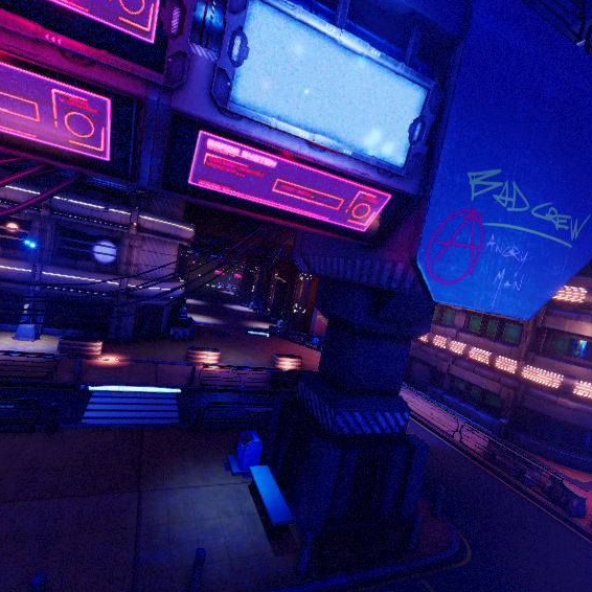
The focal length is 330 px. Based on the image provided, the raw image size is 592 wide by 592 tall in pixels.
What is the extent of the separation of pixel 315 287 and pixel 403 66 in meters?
31.6

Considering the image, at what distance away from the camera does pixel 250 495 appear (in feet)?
35.5

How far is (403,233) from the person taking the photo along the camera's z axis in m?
7.08

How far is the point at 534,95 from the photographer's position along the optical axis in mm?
7149

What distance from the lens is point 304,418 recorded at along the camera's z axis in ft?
37.0

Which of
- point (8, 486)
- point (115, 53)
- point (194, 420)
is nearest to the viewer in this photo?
point (115, 53)

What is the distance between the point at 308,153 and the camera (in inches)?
225

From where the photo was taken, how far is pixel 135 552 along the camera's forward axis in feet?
26.4

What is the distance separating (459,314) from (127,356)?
911 inches

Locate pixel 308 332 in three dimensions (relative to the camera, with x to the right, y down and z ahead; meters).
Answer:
(1.32, 3.97, 36.52)

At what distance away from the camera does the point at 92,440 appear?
12.0 metres

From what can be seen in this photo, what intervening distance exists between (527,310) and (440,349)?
18184mm

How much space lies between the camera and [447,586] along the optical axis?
9068 mm

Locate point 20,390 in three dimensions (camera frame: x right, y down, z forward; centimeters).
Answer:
(-1228, 423, 1487)

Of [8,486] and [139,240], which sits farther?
[139,240]

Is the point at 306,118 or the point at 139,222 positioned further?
the point at 139,222

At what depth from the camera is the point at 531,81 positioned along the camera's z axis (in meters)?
7.05

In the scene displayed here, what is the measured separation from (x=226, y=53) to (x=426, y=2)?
13.0ft

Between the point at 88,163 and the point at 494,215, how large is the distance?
7821mm

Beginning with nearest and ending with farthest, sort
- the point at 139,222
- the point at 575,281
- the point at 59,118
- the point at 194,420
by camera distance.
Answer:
the point at 59,118 < the point at 194,420 < the point at 575,281 < the point at 139,222

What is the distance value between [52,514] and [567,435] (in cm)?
2348

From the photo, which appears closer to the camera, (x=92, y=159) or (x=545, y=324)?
(x=92, y=159)

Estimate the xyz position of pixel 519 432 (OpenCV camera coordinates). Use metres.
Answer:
(12.97, 7.94, 19.36)
